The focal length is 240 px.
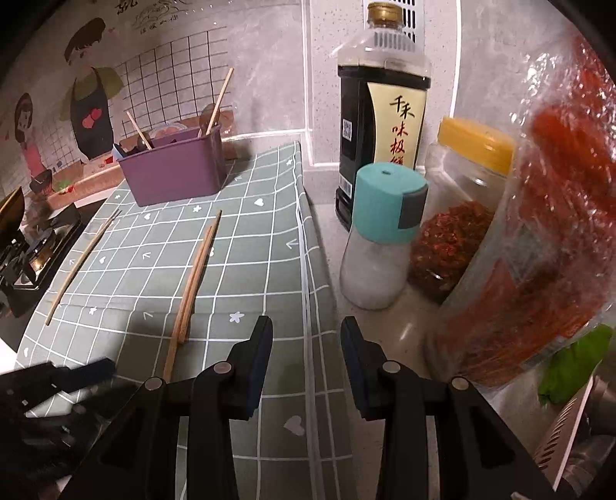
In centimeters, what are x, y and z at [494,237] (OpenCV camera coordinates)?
(9.6, -1.2, 9.3)

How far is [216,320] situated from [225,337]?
0.019 meters

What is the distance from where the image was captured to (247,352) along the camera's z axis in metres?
0.087

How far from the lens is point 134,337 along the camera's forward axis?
18.1cm

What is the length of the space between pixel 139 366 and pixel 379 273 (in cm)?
22.7

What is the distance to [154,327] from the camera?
0.190m

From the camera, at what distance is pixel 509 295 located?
8.0 cm

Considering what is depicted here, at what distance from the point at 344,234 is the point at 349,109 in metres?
0.147

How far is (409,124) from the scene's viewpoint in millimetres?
183

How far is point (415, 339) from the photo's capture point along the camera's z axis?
7.20 inches

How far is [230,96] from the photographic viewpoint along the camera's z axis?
0.372 metres

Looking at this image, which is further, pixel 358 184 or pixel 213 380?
pixel 358 184

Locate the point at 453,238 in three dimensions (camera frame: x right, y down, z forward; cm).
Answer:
(13.3, -2.1, 18.5)

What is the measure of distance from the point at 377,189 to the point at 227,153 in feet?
1.393

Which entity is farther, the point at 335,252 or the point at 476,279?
the point at 335,252

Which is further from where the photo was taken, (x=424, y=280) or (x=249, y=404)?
(x=424, y=280)

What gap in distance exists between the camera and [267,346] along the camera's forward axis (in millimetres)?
100

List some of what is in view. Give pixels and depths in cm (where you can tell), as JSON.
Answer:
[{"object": "pairs", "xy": [79, 263]}, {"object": "gas stove", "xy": [31, 249]}, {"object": "teal-capped salt shaker", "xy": [379, 239], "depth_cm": 15.4}, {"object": "yellow-lidded chilli jar", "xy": [457, 215], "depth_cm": 18.2}, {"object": "holder", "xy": [173, 169], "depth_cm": 31.8}, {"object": "soy sauce bottle", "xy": [380, 126], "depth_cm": 18.1}]
